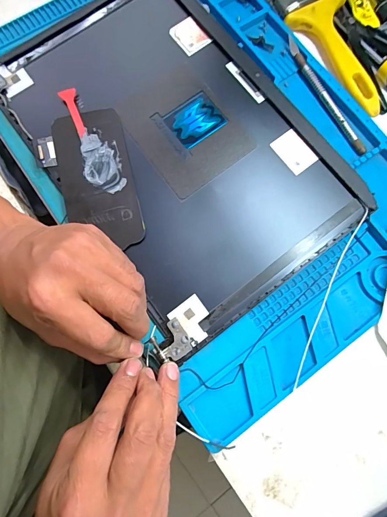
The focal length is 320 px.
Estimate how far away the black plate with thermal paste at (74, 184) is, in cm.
30.8
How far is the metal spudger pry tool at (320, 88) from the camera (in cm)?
33.5
